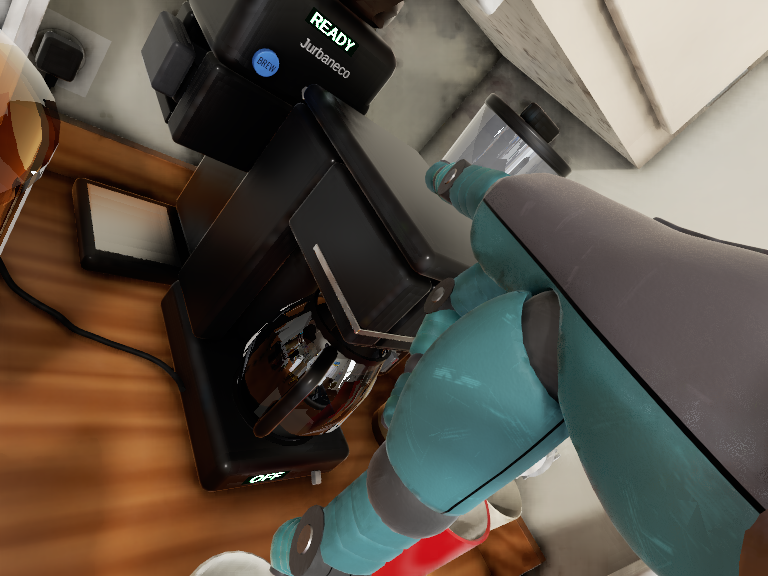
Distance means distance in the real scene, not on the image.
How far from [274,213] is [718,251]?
39.8 centimetres

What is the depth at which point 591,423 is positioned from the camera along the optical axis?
66mm

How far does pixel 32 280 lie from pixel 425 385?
0.526 meters

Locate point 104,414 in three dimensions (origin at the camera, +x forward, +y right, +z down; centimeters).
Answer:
(42.6, -25.5, 11.6)

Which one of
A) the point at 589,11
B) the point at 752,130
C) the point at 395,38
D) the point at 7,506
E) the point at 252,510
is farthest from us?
the point at 395,38

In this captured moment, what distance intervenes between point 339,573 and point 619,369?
89 mm

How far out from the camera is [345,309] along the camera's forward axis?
347 mm

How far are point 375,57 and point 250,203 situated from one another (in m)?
0.196

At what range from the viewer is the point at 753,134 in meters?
0.538

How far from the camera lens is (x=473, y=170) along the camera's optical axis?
0.510 ft

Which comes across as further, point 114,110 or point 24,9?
point 114,110

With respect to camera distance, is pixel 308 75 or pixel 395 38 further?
pixel 395 38

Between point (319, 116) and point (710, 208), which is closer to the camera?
point (319, 116)

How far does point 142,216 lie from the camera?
24.02 inches

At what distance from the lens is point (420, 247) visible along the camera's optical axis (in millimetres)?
314

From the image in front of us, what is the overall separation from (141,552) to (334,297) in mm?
256

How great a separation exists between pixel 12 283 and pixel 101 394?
13.9cm

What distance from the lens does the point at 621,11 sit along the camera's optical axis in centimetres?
37.2

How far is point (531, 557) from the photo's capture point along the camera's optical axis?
59.6 cm

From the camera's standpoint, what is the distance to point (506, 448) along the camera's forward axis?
0.083m

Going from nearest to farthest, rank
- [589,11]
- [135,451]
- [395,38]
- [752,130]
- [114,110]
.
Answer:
1. [589,11]
2. [135,451]
3. [752,130]
4. [114,110]
5. [395,38]

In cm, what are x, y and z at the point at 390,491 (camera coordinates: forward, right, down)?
(9.7, 0.1, 4.2)

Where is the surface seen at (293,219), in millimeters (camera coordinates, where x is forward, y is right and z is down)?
(410, -80, -60)
